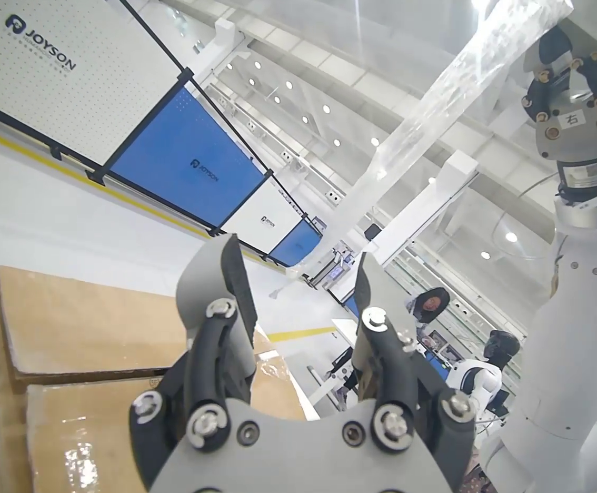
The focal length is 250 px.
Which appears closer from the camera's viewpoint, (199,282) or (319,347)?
(199,282)

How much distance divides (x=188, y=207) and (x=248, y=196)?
2.458 ft

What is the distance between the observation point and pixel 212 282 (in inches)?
3.73

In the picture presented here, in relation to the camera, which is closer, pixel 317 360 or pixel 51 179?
pixel 51 179

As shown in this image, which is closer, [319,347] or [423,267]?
[319,347]

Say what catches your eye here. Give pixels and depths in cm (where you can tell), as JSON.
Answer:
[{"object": "box", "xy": [89, 347], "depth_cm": 17.9}, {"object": "long clear tape strip", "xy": [432, 121]}]

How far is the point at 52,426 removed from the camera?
4.85 inches

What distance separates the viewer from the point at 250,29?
6394mm

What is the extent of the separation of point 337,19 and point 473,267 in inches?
259.06

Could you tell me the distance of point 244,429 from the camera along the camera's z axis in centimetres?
5.9

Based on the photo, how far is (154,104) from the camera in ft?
6.228

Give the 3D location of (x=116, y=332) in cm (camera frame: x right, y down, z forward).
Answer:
(-15.9, 7.5, 21.3)

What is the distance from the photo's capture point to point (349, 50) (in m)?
5.615

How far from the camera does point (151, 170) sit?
220.9 centimetres

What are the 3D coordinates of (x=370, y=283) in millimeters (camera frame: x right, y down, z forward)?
(30, 15, 102)

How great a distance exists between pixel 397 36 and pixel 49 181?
582.8 centimetres

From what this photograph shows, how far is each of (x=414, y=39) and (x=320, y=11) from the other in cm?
235.2

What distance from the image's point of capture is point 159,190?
2.369 meters
